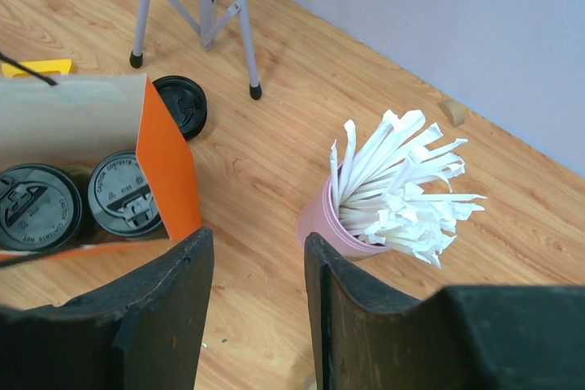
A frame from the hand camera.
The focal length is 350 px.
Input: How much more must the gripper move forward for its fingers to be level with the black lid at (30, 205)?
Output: 12.4cm
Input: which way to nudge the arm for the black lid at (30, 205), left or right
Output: Left
